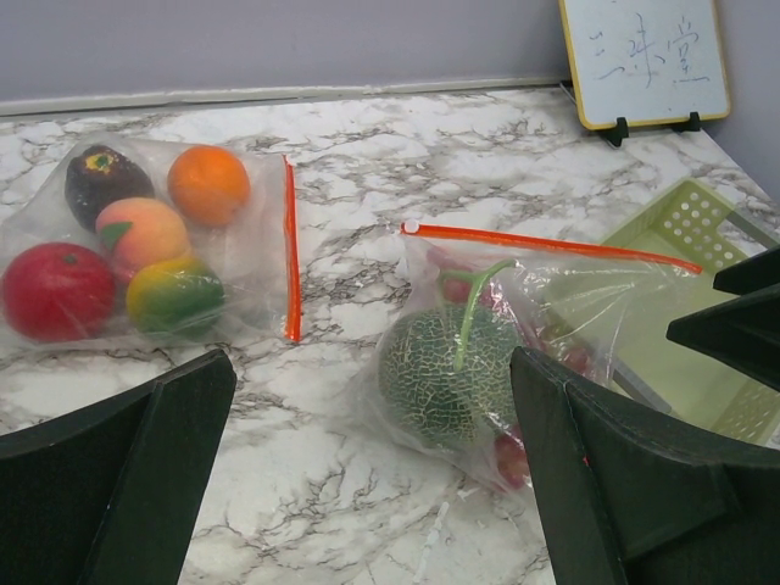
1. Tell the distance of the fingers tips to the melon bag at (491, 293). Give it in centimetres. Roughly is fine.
21 centimetres from the fingertips.
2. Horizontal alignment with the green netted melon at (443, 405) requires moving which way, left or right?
Right, I think.
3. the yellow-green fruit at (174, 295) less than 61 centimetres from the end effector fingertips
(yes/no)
yes
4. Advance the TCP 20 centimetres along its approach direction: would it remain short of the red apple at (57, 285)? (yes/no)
no
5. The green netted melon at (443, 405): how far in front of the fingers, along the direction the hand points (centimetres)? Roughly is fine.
Still 7 centimetres.
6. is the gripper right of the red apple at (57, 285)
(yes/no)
yes
